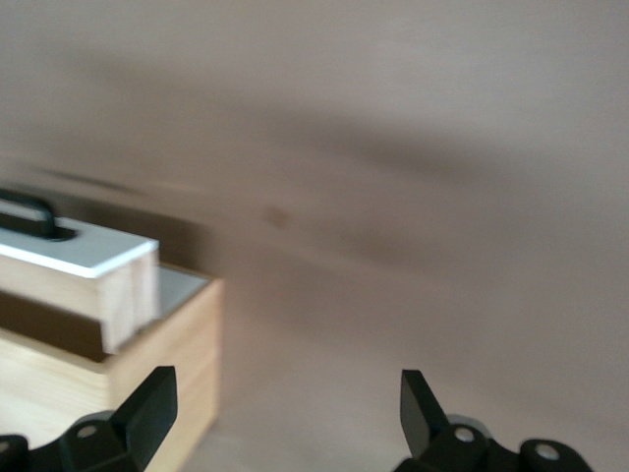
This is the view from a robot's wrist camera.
<question>what depth is the spot at pixel (579, 261) at
Give it in cm.</question>
<answer>The spot at pixel (579, 261) has a depth from the camera of 38.1cm.</answer>
<question>Camera-to-spot at pixel (456, 283) range (cm)?</question>
<answer>As far as I can tell, the spot at pixel (456, 283) is 42.5cm from the camera.</answer>
<question>Which of the spot at pixel (310, 259) and the spot at pixel (420, 179) is at the greater distance from the camera?</question>
<answer>Of the spot at pixel (310, 259) and the spot at pixel (420, 179), the camera is farther from the spot at pixel (310, 259).</answer>
